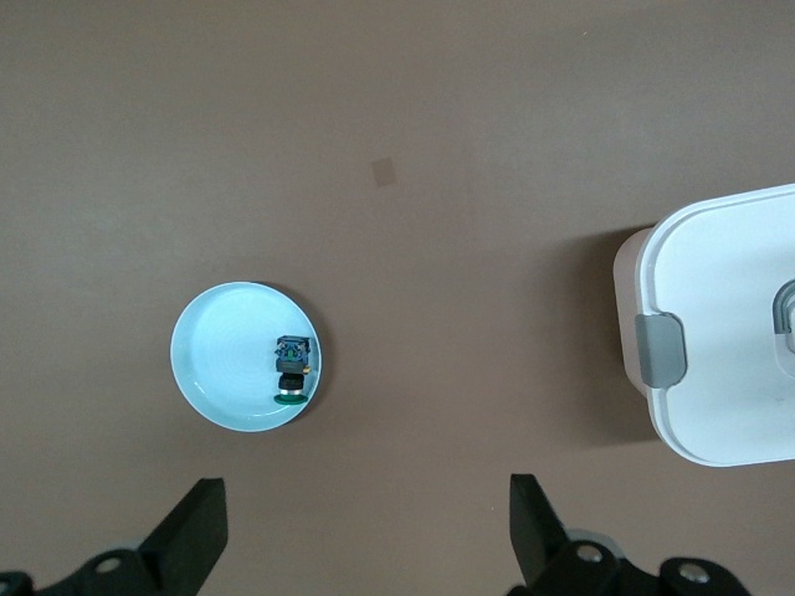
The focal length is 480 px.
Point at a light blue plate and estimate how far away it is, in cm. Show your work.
Pixel: (227, 332)
Endpoints: (191, 302), (300, 411)
Apparent size = √((300 − 191)² + (411 − 302)²) = 154 px
Actual size ≈ 18.6 cm
Depth = focal length × actual size ÷ apparent size = 480 × 18.6 ÷ 154 = 58.0 cm
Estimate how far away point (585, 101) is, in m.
0.53
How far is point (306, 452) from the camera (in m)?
0.61
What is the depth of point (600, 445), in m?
0.58
